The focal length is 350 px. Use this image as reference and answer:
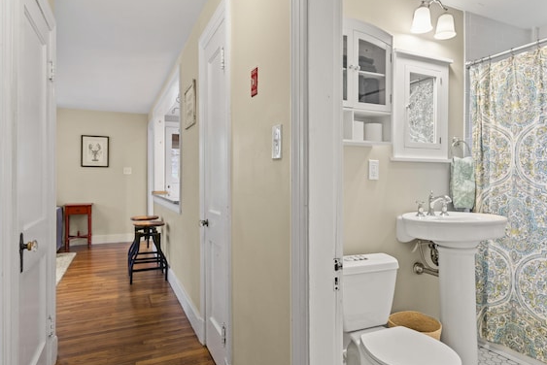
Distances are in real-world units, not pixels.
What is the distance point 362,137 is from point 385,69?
18.5 inches

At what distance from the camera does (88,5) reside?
2.49m

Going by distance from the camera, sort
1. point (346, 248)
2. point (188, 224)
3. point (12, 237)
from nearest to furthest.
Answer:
point (12, 237)
point (346, 248)
point (188, 224)

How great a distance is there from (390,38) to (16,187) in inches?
83.8

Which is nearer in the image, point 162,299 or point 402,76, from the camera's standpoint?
point 402,76

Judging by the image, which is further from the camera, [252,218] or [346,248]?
[346,248]

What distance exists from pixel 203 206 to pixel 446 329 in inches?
66.4

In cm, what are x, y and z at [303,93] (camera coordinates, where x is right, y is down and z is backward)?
(10, -29, -112)

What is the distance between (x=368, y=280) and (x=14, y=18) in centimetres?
199

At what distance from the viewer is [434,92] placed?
240 cm

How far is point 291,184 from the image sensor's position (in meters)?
1.20

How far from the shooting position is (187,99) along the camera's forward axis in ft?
9.93

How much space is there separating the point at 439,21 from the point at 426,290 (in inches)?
70.4

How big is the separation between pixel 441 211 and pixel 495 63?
3.46ft

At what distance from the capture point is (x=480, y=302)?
7.77ft

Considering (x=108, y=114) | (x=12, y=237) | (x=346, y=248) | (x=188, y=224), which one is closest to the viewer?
(x=12, y=237)

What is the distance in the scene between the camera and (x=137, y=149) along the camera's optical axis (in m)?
6.50

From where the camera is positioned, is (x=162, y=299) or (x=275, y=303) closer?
(x=275, y=303)

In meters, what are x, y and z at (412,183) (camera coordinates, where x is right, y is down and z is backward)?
(0.94, 0.01, -2.34)

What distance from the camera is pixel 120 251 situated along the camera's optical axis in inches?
214

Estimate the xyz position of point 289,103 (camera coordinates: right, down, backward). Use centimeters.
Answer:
(6, -28, -123)

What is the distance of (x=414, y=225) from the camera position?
2.05 metres

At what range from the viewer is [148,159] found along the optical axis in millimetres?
6475
